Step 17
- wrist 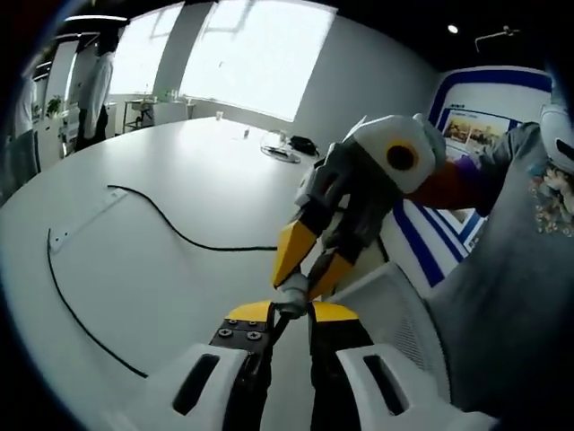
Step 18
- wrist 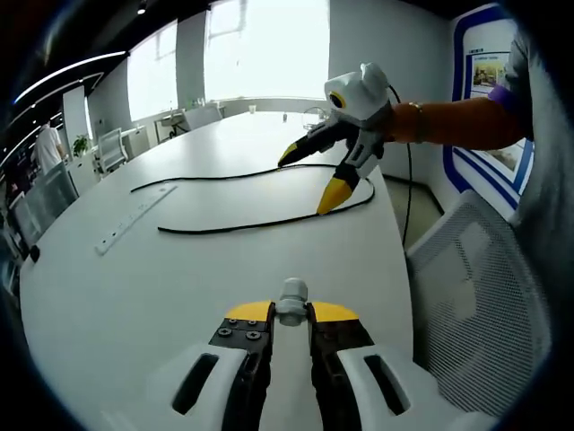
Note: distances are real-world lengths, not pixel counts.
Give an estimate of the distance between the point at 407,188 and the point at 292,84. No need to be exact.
2.0 m
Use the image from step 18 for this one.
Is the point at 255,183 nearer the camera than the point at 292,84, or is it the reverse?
the point at 255,183
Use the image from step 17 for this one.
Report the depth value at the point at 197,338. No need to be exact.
0.2 m
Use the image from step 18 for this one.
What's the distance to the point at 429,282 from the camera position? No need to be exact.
0.2 m
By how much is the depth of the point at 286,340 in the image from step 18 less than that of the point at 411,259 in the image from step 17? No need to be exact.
1.3 m
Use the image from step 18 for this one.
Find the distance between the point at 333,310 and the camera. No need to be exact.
0.1 m
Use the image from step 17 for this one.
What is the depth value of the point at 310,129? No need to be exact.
2.1 m
